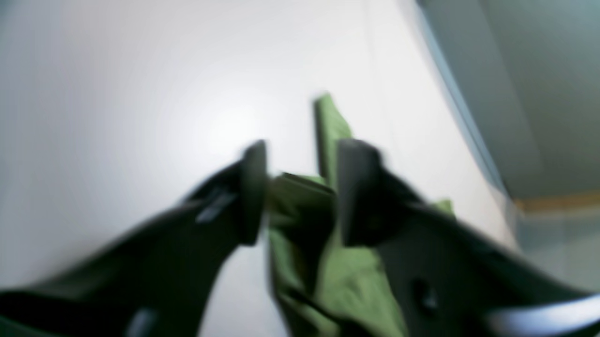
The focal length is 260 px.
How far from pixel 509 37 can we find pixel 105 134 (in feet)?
2.531

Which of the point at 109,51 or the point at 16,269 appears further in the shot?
the point at 109,51

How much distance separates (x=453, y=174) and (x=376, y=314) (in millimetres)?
343

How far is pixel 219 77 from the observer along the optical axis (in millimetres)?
227

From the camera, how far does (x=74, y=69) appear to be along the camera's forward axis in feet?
0.534

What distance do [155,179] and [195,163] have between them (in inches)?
1.19

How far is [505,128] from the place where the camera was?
26.89 inches

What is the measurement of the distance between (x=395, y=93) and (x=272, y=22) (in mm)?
237

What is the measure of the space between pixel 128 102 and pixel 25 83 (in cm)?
5.1

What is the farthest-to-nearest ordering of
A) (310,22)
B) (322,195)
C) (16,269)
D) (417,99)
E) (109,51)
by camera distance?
(417,99), (310,22), (322,195), (109,51), (16,269)

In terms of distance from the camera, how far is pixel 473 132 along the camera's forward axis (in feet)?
2.105

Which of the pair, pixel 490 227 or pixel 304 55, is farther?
pixel 490 227

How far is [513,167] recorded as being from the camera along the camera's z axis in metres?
0.732

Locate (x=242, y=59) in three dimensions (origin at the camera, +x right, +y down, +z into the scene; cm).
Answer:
(-6.1, -10.9, 24.8)

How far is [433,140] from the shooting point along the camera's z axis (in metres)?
0.474

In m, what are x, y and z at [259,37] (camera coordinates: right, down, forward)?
(-0.048, -0.142, 0.269)

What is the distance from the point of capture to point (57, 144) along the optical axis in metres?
0.148

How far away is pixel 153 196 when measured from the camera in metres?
0.173

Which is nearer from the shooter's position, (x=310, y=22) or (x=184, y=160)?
(x=184, y=160)

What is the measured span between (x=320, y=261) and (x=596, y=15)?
725mm

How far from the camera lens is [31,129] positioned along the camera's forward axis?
143mm

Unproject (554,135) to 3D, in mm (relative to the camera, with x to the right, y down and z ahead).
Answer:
(634, -92, 637)

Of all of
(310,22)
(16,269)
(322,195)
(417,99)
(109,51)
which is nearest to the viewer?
(16,269)
